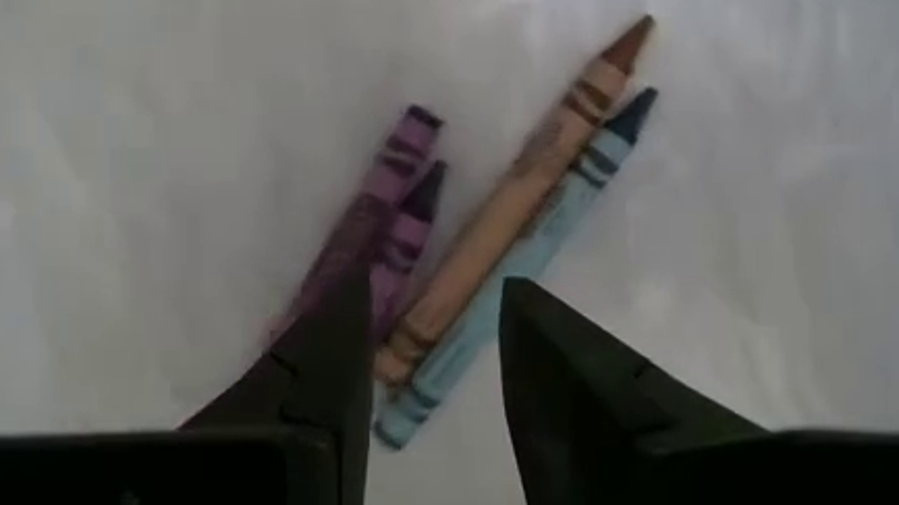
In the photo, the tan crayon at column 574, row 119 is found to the right of the gripper.
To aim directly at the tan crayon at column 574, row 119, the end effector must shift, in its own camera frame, up.
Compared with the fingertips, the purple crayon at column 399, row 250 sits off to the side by 6 millimetres left.
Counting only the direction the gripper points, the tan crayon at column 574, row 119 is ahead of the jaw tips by 32 millimetres.
